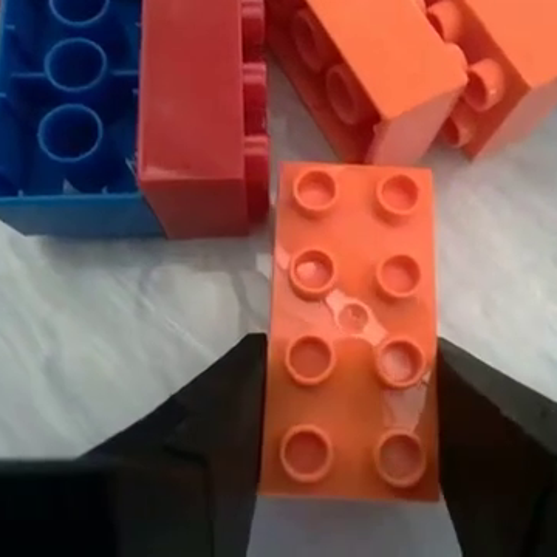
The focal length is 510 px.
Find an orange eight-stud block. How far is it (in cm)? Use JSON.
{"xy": [351, 333], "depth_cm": 9.3}
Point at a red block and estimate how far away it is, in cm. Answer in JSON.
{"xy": [200, 112], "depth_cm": 8.9}
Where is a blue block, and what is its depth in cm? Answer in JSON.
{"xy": [64, 121], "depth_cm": 10.0}
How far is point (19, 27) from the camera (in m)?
0.105
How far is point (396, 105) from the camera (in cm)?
9.2
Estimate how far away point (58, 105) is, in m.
0.106
